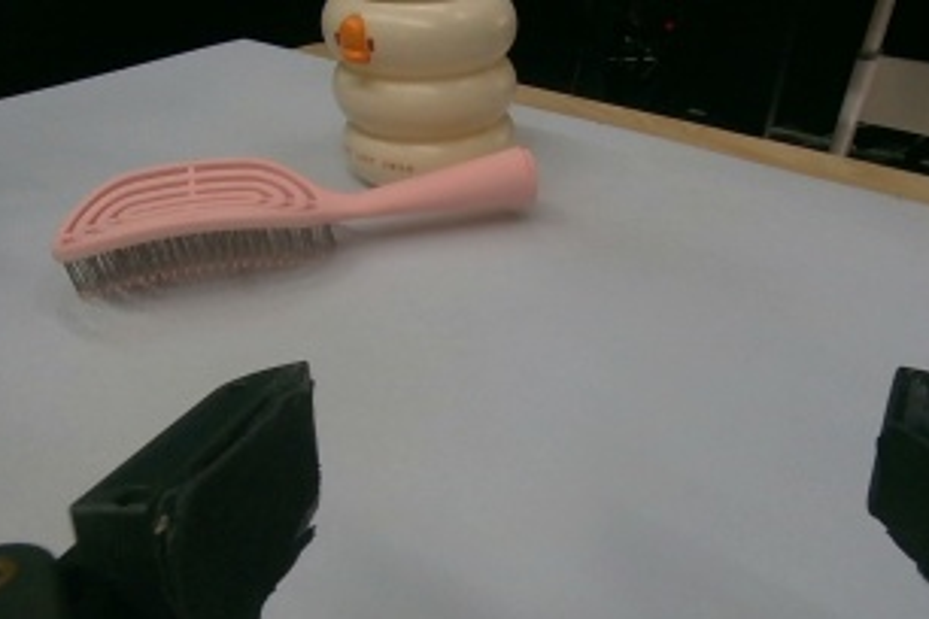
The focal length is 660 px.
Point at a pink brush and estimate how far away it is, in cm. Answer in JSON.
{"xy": [204, 219], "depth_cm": 28.6}
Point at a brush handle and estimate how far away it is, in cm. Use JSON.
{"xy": [490, 183], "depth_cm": 33.4}
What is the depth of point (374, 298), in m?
0.296
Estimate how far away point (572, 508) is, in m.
0.208
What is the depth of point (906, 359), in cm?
26.5
